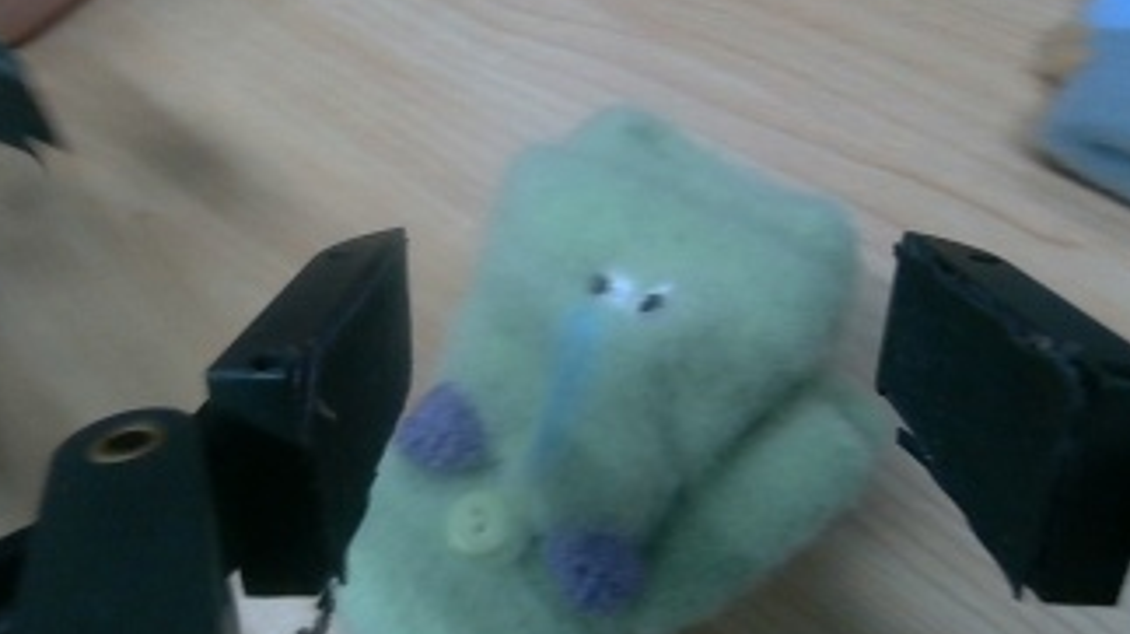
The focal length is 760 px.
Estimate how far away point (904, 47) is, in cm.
20.6
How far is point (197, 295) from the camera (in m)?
0.202
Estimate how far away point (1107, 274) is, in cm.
16.9
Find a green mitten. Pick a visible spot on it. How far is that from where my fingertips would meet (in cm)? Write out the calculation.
Where the fingertips would meet: pixel (632, 296), depth ≈ 11.2 cm
Green mitten: pixel (631, 450), depth ≈ 10.0 cm
Ahead = object depth - fingertip depth = 10.0 - 11.2 = -1.2 cm
Right of the fingertips ≈ -0.1 cm
Down from the fingertips ≈ 2.0 cm
Straight-line distance = √(ahead² + right² + down²) = √((-1.2)² + (-0.1)² + 2.0²) = 2.3 cm
